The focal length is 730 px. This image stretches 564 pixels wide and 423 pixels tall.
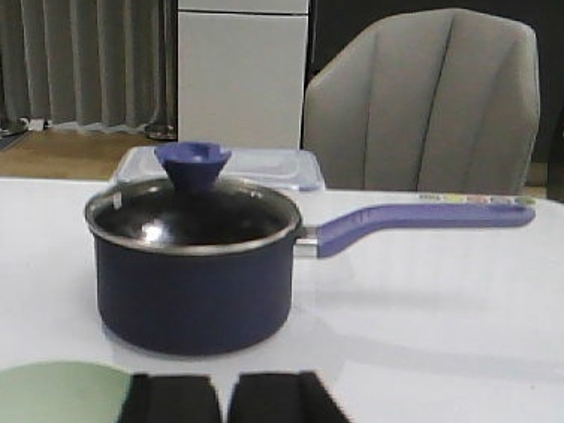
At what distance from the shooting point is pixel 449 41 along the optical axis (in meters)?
1.644

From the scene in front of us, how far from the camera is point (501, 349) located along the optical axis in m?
0.596

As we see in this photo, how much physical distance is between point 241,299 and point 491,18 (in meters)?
1.259

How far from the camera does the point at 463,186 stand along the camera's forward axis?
161.0 cm

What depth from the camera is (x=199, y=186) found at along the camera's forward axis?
57.3cm

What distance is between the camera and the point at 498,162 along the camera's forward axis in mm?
1525

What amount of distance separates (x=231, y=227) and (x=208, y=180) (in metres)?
0.046

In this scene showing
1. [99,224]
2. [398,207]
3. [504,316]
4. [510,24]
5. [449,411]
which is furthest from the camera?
[510,24]

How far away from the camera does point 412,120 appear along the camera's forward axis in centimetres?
167.5

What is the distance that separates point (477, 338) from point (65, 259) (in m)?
0.385

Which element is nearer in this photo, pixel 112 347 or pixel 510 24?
pixel 112 347

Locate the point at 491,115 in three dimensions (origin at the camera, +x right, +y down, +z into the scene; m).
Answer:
(0.418, -0.192, 1.545)

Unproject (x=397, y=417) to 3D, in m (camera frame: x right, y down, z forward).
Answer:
(0.076, 0.138, 0.499)

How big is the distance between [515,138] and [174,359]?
3.642 feet

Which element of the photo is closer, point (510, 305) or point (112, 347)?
point (112, 347)

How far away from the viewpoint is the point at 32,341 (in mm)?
558

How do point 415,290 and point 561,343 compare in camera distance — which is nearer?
point 561,343

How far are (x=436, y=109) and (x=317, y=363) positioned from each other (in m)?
1.190

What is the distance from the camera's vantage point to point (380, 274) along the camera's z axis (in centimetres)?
71.6

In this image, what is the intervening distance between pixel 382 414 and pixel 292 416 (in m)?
0.417

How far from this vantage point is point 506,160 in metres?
1.508

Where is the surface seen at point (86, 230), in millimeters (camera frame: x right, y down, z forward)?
(-211, 21, 778)

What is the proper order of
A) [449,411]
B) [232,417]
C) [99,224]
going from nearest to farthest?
1. [232,417]
2. [449,411]
3. [99,224]
